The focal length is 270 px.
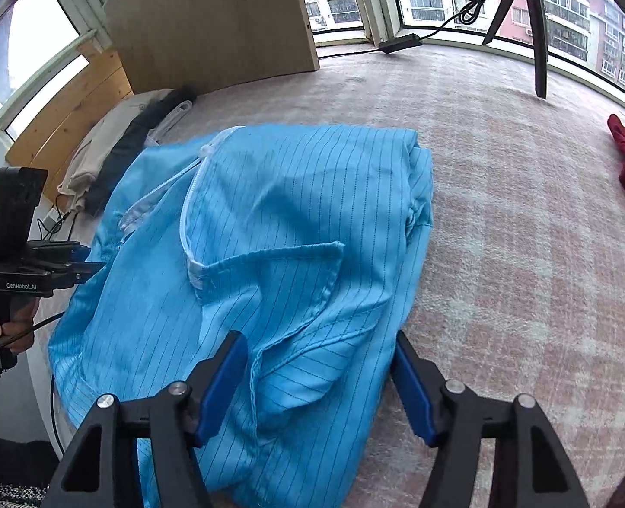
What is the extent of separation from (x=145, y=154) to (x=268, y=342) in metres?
0.234

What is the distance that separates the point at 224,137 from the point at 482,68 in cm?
32.6

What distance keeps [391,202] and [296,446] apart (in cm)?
10.8

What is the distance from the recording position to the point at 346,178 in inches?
4.50

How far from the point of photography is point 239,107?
1.034 ft

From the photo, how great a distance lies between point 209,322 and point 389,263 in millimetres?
79

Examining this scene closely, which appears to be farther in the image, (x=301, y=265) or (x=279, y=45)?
(x=279, y=45)

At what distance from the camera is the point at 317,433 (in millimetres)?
86

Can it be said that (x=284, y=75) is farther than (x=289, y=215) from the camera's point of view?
Yes

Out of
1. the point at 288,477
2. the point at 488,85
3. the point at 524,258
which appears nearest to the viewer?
the point at 288,477

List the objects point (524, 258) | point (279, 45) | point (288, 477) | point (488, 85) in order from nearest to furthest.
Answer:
point (288, 477) → point (524, 258) → point (488, 85) → point (279, 45)

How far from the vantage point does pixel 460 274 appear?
121mm

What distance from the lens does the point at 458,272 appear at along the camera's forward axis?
0.400 ft

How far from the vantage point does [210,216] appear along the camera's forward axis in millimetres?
130

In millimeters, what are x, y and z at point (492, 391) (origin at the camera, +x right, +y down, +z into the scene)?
(82, 61, 87)

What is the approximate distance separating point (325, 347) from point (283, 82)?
36.2 cm

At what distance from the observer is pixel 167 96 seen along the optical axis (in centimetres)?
37.1

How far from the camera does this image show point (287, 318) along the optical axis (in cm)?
10.2

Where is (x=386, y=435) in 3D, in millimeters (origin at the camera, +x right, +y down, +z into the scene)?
(33, 80, 93)

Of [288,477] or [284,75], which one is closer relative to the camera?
[288,477]

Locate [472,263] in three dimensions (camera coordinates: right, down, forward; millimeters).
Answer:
(84, 4, 121)

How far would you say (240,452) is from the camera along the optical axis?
77 millimetres

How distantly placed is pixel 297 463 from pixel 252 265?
3.37 inches
